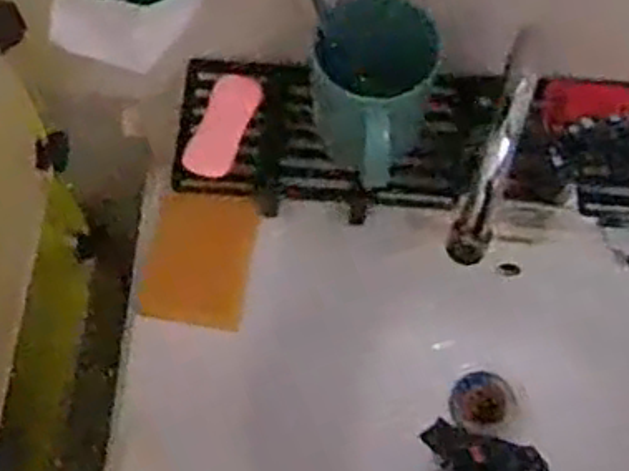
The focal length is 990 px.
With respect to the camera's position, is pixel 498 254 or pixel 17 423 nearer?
pixel 17 423

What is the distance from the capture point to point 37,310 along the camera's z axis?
73.9 centimetres

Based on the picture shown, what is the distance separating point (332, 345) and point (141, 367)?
0.503 ft

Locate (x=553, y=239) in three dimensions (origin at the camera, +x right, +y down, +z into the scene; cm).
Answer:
(18.5, 0.3, 78.8)

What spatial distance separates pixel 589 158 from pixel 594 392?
199 millimetres

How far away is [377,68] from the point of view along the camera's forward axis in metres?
0.652

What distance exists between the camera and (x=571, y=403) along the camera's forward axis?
2.641ft

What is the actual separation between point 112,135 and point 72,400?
0.215 meters

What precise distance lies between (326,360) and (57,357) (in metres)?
0.212

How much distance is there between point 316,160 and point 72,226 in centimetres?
20.4

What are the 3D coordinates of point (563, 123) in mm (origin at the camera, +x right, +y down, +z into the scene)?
(175, -79, 717)

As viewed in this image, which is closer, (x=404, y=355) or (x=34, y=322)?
(x=34, y=322)

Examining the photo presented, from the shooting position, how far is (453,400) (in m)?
0.816

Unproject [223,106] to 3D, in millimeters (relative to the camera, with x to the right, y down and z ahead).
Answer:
(-67, -94, 721)

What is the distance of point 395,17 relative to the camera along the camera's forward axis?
641 mm

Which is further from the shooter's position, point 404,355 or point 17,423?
point 404,355

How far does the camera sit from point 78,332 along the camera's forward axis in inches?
29.89

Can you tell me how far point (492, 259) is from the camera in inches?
31.45

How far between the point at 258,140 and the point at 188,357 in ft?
0.591

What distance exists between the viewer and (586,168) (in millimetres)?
716

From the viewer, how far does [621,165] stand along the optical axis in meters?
0.714
